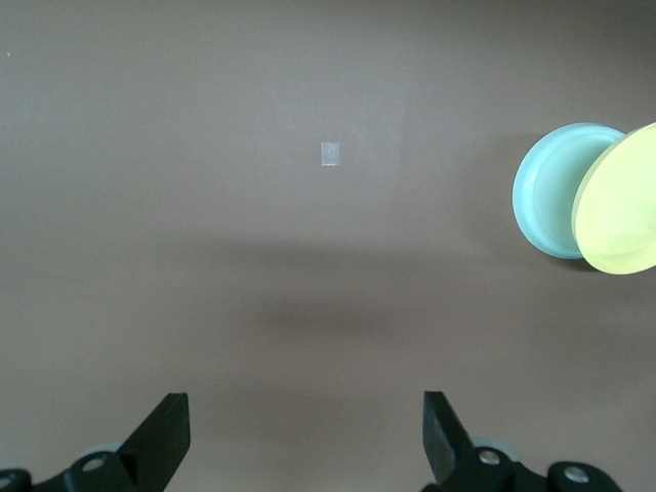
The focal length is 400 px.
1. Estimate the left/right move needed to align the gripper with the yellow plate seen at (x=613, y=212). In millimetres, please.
Should be 302 millimetres right.
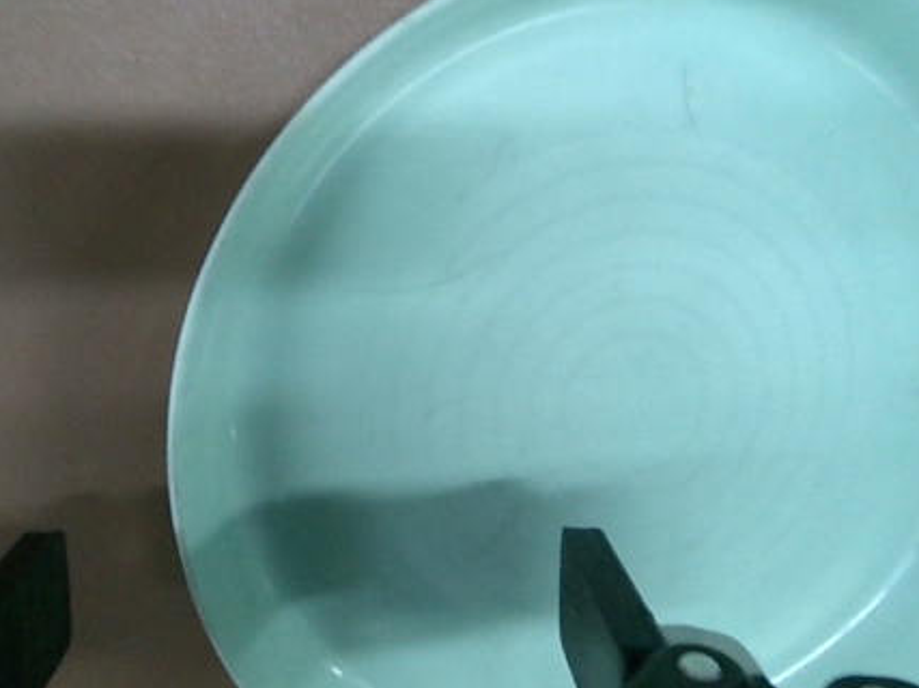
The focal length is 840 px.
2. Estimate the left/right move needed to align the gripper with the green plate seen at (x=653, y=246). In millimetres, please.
Should be 66 millimetres right.
